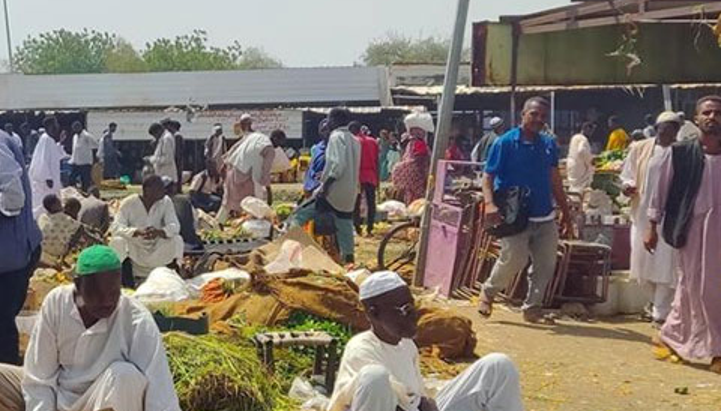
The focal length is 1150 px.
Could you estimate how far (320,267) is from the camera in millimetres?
9826

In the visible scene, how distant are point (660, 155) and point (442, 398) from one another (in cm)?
492

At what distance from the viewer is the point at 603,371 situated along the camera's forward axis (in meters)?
8.40

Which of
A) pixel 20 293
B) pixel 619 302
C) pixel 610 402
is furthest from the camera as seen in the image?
pixel 619 302

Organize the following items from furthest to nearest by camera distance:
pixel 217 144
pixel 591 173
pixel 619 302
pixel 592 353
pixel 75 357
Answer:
1. pixel 217 144
2. pixel 591 173
3. pixel 619 302
4. pixel 592 353
5. pixel 75 357

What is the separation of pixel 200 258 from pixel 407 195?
8.23 m

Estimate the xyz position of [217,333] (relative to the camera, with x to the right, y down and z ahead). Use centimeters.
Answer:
(-96, 86, 761)

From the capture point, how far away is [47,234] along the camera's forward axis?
11.6 meters

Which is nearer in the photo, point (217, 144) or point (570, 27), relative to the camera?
point (570, 27)

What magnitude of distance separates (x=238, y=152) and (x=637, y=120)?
18.6 metres

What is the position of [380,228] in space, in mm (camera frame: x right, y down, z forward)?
(308, 356, 17575)

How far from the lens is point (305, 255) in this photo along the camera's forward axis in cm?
1015

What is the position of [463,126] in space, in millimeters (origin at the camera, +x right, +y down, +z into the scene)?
(2884, -2211, 32558)

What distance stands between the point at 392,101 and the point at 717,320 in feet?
93.4

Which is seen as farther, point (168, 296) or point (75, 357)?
point (168, 296)

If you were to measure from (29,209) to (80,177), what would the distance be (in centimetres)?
1732

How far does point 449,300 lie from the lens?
36.0ft

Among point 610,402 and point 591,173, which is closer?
point 610,402

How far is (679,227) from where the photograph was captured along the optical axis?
8.37m

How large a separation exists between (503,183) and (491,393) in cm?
489

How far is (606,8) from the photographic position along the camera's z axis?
11616 millimetres

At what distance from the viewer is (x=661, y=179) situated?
852 cm

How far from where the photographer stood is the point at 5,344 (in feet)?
20.1
